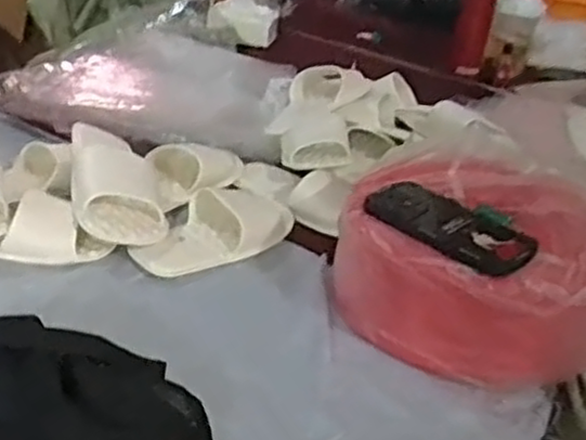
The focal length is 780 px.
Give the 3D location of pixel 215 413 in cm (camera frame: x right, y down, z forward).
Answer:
(-6.8, 16.7, 66.7)

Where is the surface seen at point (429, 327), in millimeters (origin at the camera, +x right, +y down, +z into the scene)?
(123, 98, 716)

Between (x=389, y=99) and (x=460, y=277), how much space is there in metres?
0.58

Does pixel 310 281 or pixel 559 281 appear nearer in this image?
pixel 559 281

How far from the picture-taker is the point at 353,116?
1.18 metres

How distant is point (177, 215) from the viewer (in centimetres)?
97.5

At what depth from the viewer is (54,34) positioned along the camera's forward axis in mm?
2026

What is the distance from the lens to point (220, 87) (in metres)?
1.42

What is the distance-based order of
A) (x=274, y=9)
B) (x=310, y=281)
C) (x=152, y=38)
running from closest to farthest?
(x=310, y=281)
(x=152, y=38)
(x=274, y=9)

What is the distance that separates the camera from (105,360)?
0.62 meters

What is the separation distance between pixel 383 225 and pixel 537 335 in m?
0.18

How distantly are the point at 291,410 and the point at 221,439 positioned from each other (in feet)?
0.22

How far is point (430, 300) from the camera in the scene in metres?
0.71

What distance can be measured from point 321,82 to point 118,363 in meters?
0.72

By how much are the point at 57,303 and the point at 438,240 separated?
0.38m

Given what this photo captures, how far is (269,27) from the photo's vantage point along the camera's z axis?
1.62m

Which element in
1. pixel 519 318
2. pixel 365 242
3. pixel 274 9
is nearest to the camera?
pixel 519 318

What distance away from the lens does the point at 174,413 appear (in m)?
0.59

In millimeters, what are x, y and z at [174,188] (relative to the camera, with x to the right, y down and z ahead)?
(-154, -42, 1000)

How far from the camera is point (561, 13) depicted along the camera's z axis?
2.00 metres

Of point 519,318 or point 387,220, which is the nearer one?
point 519,318

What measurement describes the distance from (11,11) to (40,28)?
0.15 meters

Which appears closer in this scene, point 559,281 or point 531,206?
point 559,281
